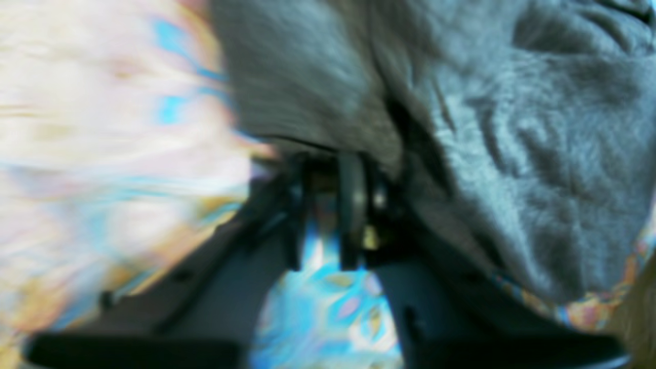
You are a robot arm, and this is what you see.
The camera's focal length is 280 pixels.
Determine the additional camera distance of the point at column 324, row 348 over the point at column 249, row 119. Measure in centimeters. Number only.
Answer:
2.9
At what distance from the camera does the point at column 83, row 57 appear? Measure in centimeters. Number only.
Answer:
12.3
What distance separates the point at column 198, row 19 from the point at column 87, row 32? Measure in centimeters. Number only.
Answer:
4.8
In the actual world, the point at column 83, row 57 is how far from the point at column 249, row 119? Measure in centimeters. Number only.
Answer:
7.7
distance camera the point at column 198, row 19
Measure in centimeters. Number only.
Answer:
13.4
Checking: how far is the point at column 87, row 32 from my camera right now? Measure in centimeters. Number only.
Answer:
12.3
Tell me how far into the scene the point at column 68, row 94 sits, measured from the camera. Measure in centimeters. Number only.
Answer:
12.3
